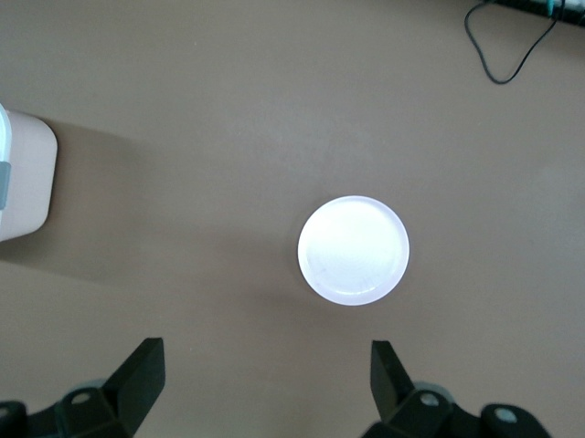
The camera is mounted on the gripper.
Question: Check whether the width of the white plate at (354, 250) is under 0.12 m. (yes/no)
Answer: No.

